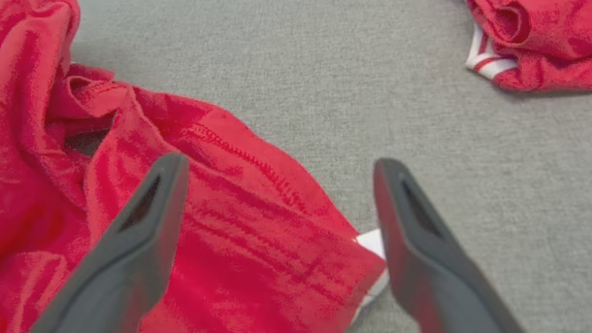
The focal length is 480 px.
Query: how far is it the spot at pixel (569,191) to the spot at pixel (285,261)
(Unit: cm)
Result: 11.9
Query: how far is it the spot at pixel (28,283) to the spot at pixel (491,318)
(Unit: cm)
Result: 14.9
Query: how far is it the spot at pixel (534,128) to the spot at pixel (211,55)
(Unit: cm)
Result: 18.1
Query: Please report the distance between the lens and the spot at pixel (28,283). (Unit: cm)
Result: 15.9
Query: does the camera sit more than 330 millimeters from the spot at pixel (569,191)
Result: no
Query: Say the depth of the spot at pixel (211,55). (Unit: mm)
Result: 286
